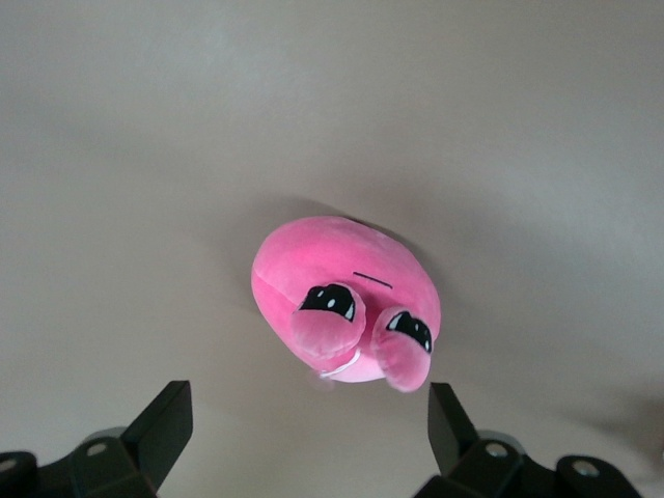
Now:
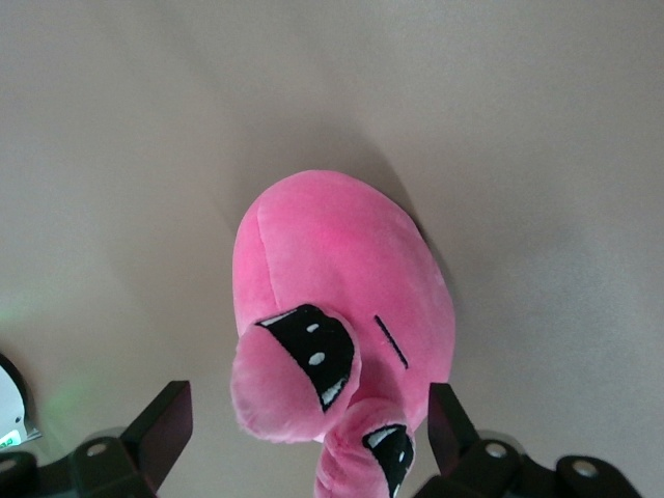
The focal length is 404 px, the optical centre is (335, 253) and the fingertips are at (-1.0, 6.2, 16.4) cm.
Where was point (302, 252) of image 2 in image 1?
[293, 271]
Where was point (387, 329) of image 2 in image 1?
[364, 274]
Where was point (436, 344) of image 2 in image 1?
[401, 267]
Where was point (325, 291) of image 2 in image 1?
[317, 278]
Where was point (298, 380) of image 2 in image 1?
[327, 315]
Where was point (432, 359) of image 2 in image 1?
[405, 275]
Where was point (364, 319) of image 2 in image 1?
[348, 277]
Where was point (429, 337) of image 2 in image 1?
[393, 265]
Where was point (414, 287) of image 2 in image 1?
[364, 245]
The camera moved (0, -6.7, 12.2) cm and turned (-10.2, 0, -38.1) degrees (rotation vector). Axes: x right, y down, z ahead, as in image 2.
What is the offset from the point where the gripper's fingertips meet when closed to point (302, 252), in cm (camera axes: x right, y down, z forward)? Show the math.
Match in image 1: (293, 271)
Lens distortion: small
Corrected for the turn = (293, 271) rotated by (10.2, 0, 38.1) degrees = (314, 174)
Shift in y = 174 - 252 = -78 px
Pixels from centre = 174 - 253 = -79 px
Depth = (focal length · move down - pixels from centre · move ahead) / shift = (404 · (-6.7) - (-79) · 12.2) / (-78) = (-2706.8 - (-963.8)) / (-78) = -1743 / (-78) = 22.3 cm
Right of the camera = (x - centre x) · depth / focal length = (302 - 335) · 22.3 / 404 = -1.8 cm
Down from the camera = (y - centre y) · depth / focal length = (252 - 253) · 22.3 / 404 = -0.1 cm
Offset = (right, down, depth) - fingertips = (-1.8, -0.1, 22.3) - (-1.0, 6.2, 16.4) = (-0.8, -6.3, 5.9) cm
Between the fingers? no
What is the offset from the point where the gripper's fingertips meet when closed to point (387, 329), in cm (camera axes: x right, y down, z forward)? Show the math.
Match in image 1: (364, 274)
Lens distortion: small
Corrected for the turn = (364, 274) rotated by (10.2, 0, 38.1) degrees = (368, 221)
Shift in y = 221 - 329 = -108 px
Pixels from centre = 221 - 253 = -32 px
Depth = (focal length · move down - pixels from centre · move ahead) / shift = (404 · (-6.7) - (-32) · 12.2) / (-108) = (-2706.8 - (-390.4)) / (-108) = -2316.4 / (-108) = 21.4 cm
Right of the camera = (x - centre x) · depth / focal length = (387 - 335) · 21.4 / 404 = 2.8 cm
Down from the camera = (y - centre y) · depth / focal length = (329 - 253) · 21.4 / 404 = 4.0 cm
Offset = (right, down, depth) - fingertips = (2.8, 4.0, 21.4) - (-1.0, 6.2, 16.4) = (3.8, -2.2, 5.0) cm
Between the fingers? no
